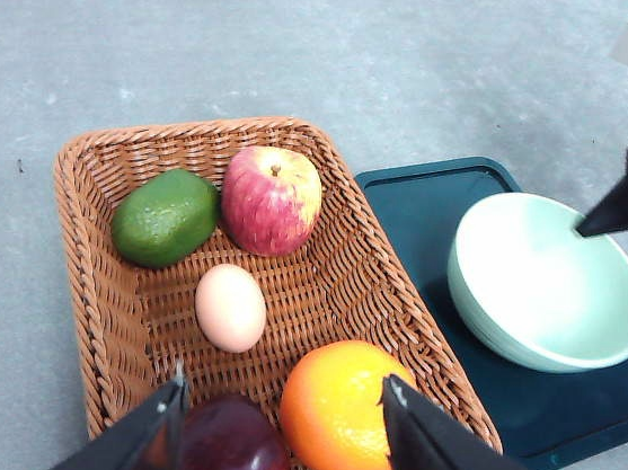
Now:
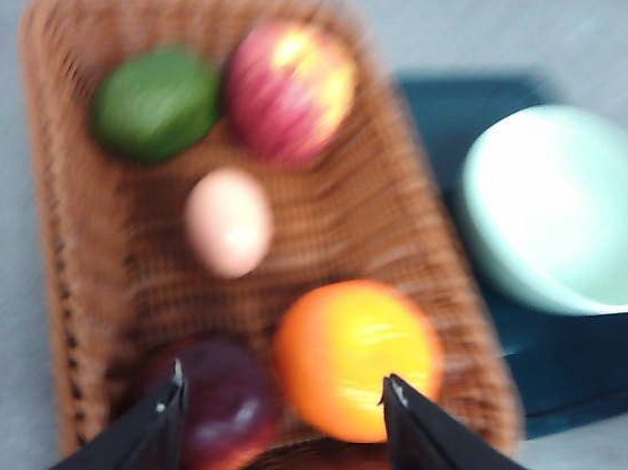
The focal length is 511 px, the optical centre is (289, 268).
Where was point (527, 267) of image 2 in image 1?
[496, 315]
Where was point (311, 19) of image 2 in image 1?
[285, 139]
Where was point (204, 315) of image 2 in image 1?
[217, 389]
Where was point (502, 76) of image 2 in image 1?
[457, 163]
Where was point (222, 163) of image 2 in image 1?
[223, 260]
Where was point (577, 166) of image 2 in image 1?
[534, 227]
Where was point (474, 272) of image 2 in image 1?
[458, 329]
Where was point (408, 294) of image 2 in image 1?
[394, 351]
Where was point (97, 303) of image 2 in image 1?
[124, 382]
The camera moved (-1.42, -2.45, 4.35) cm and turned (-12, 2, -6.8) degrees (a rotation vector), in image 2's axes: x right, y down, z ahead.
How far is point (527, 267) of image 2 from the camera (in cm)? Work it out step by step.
In image 1: (496, 315)
Lens distortion: small
Without the rotation = (496, 315) rotated by (12, -2, 6.8) degrees = (475, 231)
Parallax in x = 475 - 527 = -52 px
Pixels from centre = 475 - 289 = 186 px
Depth = (focal length * move right - pixels from centre * move ahead) / parallax = (511 * (-1.42) - 186 * 4.35) / (-52) = (-725.62 - 809.1) / (-52) = -1534.72 / (-52) = 29.5 cm
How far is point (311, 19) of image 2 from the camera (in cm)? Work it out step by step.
In image 1: (285, 139)
Lens distortion: small
Without the rotation = (285, 139) rotated by (12, -2, 6.8) degrees = (289, 16)
Parallax in x = 289 - 311 = -22 px
Pixels from centre = 289 - 289 = 0 px
Depth = (focal length * move right - pixels from centre * move ahead) / parallax = (511 * (-1.42) - 0 * 4.35) / (-22) = (-725.62 - 0) / (-22) = -725.62 / (-22) = 33.0 cm
